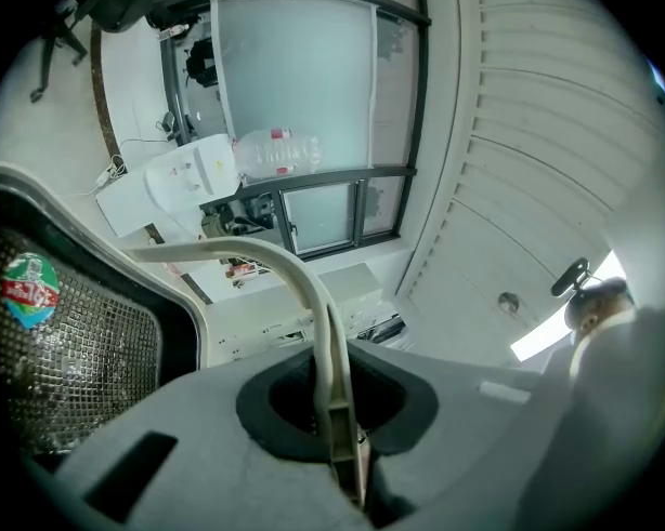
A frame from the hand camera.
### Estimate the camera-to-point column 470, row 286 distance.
Roughly 1.68 m.

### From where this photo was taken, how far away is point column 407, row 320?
Roughly 2.83 m.

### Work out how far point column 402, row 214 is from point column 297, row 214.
Roughly 1.36 m.

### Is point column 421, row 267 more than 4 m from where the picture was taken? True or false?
False.

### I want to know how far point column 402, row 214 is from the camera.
Roughly 2.00 m.

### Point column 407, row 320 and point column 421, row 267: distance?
Roughly 1.11 m.

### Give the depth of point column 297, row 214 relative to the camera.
Roughly 1.56 m.

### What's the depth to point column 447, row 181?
Roughly 1.36 m.

